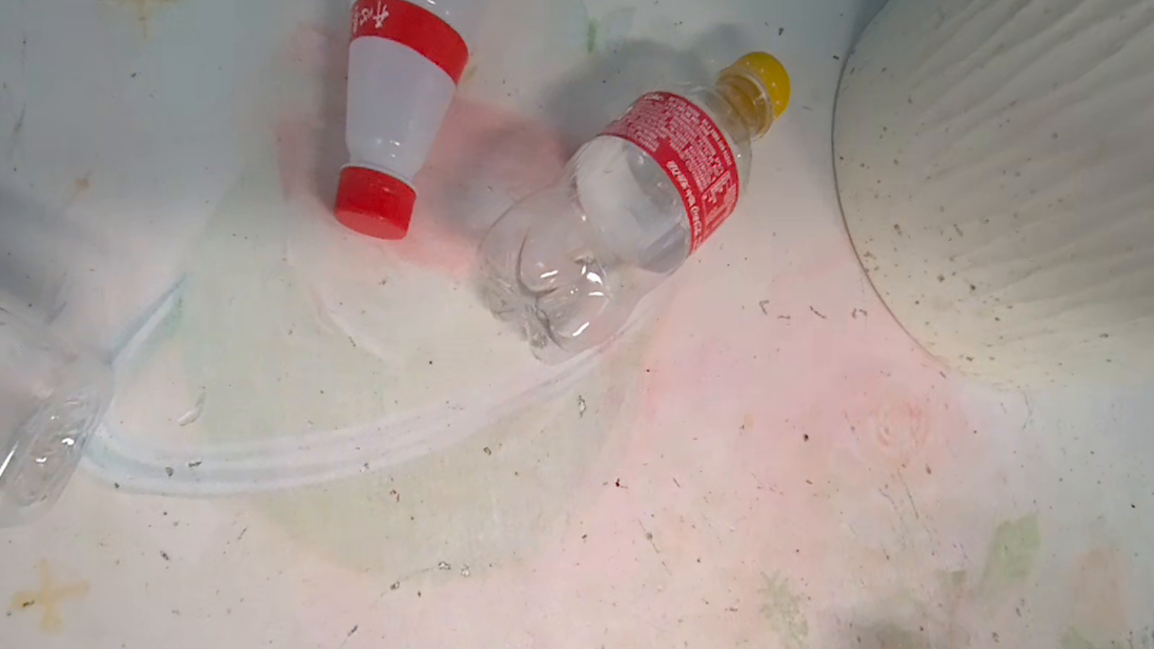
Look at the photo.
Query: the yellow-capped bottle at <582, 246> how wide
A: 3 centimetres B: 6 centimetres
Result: B
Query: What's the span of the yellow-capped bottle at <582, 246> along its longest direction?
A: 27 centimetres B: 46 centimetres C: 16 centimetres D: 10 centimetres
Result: C
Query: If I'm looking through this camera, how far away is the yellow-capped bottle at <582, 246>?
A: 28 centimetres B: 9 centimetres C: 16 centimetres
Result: A
